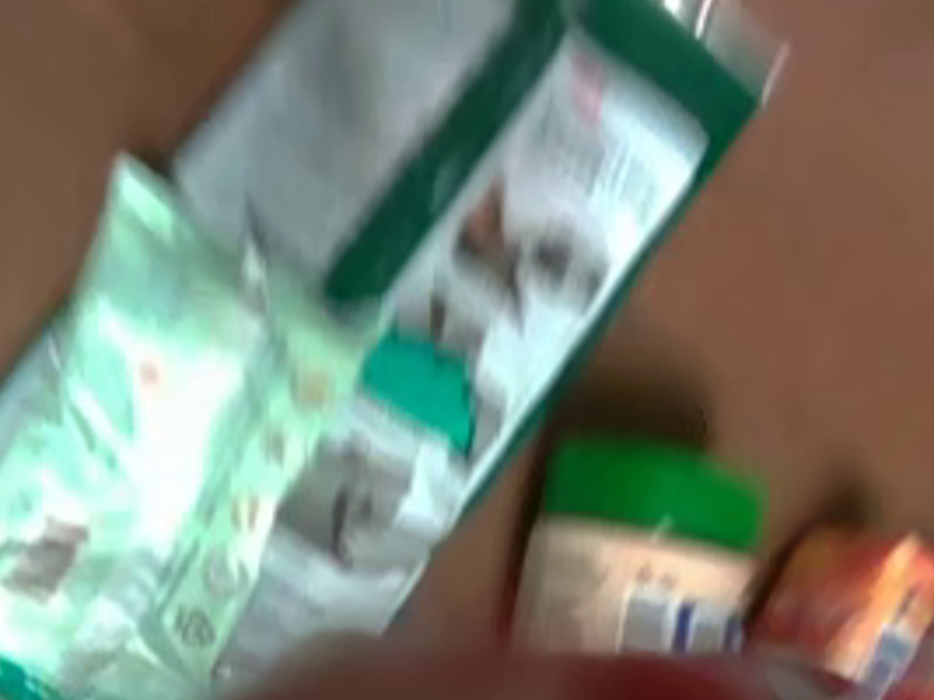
Please estimate the real-world length of the green lid at (631,484), taking its longest visible dimension.
1. 0.13 m 2. 0.52 m 3. 0.26 m 4. 0.06 m
4.
Does the green lid at (631,484) fit in 0.06 m of space side to side?
1. Yes 2. No
1.
What is the depth value of the green lid at (631,484)?
1. 0.54 m 2. 0.33 m 3. 0.20 m 4. 0.12 m
2.
